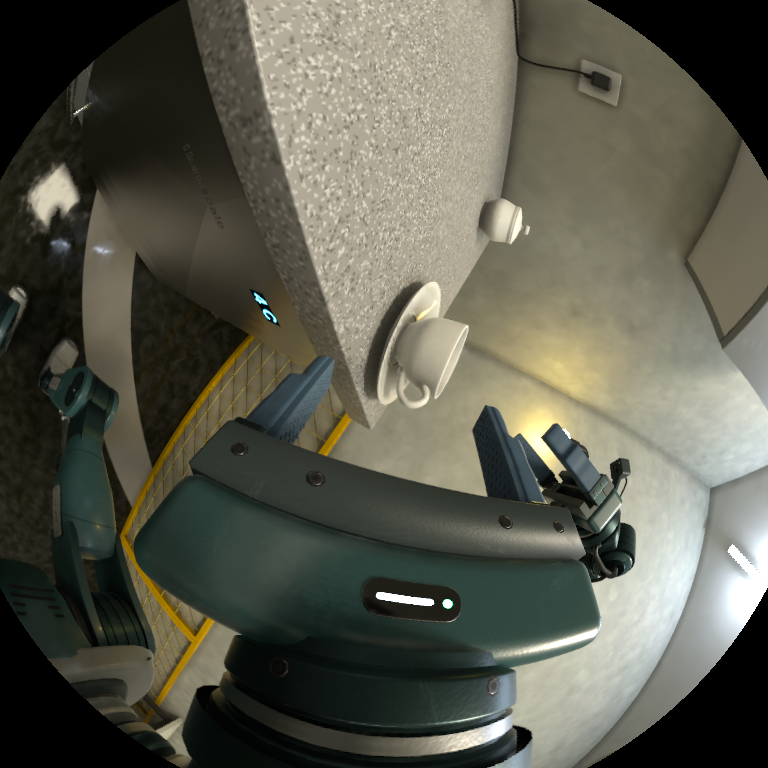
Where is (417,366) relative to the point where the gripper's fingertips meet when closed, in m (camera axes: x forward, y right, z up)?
(0.100, 0.019, 0.024)

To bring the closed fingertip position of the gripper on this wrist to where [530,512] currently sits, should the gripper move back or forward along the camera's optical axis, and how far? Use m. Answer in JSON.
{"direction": "back", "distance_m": 0.090}

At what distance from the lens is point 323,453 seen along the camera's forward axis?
856 millimetres

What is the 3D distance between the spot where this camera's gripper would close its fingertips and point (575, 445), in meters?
0.175

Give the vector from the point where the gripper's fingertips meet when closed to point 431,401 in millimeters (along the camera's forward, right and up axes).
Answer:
(796, 160, -57)

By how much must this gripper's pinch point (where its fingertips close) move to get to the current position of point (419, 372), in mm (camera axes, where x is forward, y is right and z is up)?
(101, 21, 18)

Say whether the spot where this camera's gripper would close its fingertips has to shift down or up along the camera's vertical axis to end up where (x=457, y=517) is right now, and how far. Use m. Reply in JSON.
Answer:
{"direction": "down", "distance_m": 0.026}

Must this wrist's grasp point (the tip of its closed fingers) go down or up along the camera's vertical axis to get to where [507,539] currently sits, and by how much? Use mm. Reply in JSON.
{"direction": "down", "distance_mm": 32}

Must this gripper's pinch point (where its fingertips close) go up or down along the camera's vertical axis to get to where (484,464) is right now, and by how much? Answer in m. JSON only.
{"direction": "down", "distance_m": 0.034}

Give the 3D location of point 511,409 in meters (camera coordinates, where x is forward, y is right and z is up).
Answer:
(0.906, 0.481, -0.096)

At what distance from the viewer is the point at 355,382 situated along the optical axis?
24.6cm

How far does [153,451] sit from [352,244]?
1.292 meters

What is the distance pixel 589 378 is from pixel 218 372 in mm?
1570

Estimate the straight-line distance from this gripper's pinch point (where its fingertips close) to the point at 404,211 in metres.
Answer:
0.146

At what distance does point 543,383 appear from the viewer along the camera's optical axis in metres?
0.945

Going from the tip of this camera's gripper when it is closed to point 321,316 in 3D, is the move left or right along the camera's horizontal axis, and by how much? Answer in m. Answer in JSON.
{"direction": "left", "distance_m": 0.056}

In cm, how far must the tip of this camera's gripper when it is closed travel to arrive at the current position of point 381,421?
78.4

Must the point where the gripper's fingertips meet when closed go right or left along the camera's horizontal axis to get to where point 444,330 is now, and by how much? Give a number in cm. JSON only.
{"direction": "right", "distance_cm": 4.5}

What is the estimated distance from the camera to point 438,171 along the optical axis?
186 millimetres

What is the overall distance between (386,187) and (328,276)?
3.03 inches
